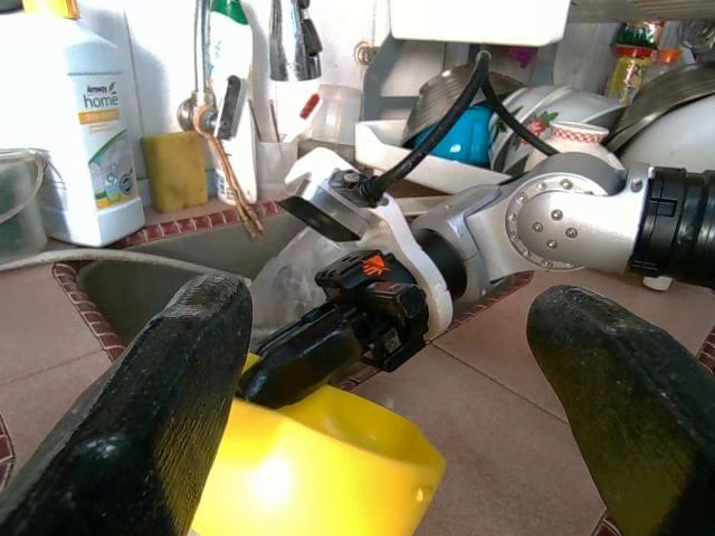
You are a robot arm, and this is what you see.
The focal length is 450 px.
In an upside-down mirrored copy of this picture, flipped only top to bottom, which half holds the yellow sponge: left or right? Left.
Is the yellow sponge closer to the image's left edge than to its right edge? Yes.
